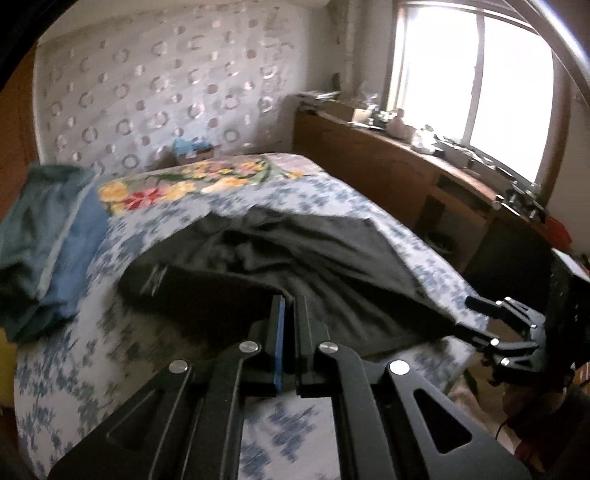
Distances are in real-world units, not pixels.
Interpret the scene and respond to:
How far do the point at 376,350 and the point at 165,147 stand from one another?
2022mm

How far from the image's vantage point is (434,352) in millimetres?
203

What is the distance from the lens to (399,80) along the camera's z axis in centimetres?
131.9

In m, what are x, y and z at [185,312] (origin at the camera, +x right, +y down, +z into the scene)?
(-0.102, 0.060, 0.204)

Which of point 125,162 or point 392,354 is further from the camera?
point 125,162

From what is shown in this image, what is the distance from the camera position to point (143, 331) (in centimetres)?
19.3

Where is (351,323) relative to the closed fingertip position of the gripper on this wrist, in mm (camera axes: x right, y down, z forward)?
(65, 40, 90)

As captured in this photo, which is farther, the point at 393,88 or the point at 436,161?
the point at 393,88

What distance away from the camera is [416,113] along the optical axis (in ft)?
4.394

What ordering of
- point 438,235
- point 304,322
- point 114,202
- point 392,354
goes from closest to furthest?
point 304,322
point 392,354
point 114,202
point 438,235

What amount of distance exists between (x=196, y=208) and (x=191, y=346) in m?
0.255

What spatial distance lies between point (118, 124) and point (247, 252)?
1.892 meters

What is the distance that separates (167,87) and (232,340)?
6.405 feet

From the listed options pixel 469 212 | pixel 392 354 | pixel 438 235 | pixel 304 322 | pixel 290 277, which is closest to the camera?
pixel 304 322

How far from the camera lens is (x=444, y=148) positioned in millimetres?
1161

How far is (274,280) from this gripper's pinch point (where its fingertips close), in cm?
13.1

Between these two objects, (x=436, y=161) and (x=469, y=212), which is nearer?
(x=469, y=212)

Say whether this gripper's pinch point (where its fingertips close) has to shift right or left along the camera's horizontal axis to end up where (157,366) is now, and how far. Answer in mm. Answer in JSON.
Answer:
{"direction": "left", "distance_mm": 123}

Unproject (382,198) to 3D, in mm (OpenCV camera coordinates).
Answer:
(632, -356, 1428)

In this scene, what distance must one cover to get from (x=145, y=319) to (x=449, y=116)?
75.24 inches

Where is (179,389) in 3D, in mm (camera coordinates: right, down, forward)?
(-32, 41, 53)

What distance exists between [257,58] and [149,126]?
1052 millimetres

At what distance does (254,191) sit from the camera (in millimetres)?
433

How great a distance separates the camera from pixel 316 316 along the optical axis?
0.225 m

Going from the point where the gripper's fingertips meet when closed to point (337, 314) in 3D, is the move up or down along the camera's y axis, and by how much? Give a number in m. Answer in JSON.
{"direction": "down", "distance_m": 0.031}

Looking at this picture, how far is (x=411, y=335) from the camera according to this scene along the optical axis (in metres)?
0.213

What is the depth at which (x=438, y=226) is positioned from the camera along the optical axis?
4.485 feet
